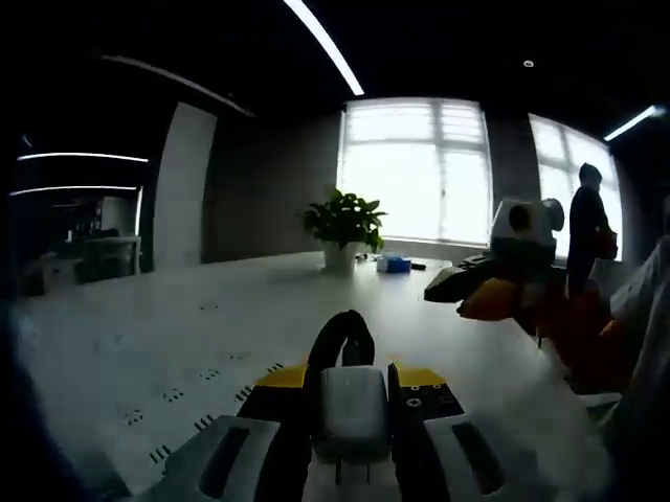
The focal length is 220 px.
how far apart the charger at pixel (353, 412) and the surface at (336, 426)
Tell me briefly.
Between the charger at pixel (353, 412) and the surface at (336, 426), the distance is 1.0 centimetres.
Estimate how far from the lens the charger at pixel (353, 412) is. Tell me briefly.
The charger at pixel (353, 412) has a depth from the camera of 8.0 centimetres.
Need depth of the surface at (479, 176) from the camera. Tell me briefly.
The z-distance from the camera to the surface at (479, 176) is 188.9 centimetres.
